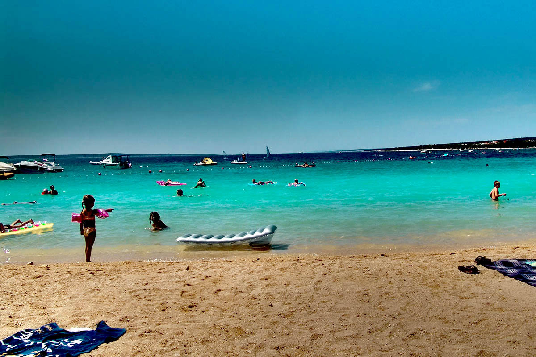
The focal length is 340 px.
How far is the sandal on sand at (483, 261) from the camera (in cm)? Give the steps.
Endpoints: (474, 260), (493, 262)
Actual size ≈ 39.1 cm
Apparent size = √((493 - 474)² + (262 - 260)²) = 19 px
Distance from the camera = focal length × actual size / apparent size = 340 × 39.1 / 19 = 699.7 cm
